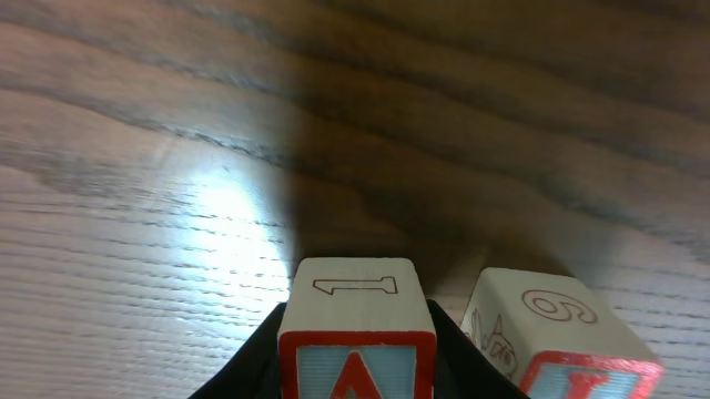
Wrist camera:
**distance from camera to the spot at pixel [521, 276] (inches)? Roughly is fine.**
4 in

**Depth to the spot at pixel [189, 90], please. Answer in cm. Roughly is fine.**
8 cm

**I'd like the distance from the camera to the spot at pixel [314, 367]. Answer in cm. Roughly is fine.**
7 cm

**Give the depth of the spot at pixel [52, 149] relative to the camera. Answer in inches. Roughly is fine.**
3 in

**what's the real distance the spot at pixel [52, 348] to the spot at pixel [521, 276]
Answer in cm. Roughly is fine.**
14 cm

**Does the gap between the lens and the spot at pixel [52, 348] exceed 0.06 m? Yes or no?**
yes

